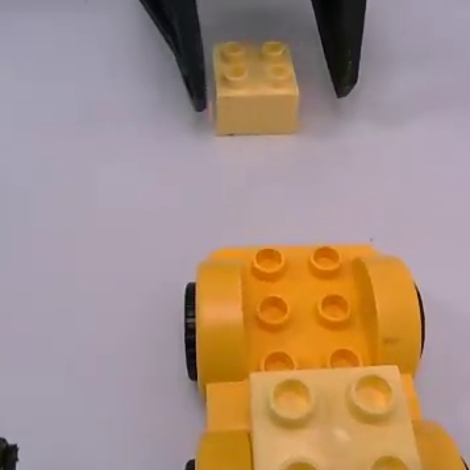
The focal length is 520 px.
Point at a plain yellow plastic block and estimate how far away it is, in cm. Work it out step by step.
Position in the image: (257, 91)
Endpoints: (217, 88), (298, 87)
Size in pixels = sqrt((298 - 217)^2 + (88 - 87)^2) = 81 px
Actual size ≈ 3.1 cm
Depth = focal length * actual size / size in pixels = 520 * 3.1 / 81 = 19.9 cm
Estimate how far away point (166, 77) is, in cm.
23.4
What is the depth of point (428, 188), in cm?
19.8
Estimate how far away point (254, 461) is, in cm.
9.7
